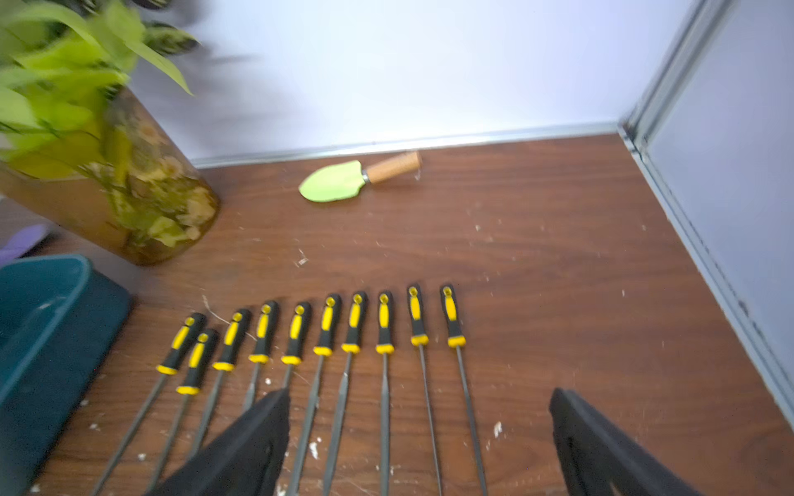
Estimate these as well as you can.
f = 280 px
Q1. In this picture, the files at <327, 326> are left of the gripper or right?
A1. left

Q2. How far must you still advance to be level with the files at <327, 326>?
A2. 6.9 inches

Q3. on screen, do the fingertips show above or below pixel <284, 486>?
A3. above

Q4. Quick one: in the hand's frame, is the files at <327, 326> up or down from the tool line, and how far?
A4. 4.7 inches down

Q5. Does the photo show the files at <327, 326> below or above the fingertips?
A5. above

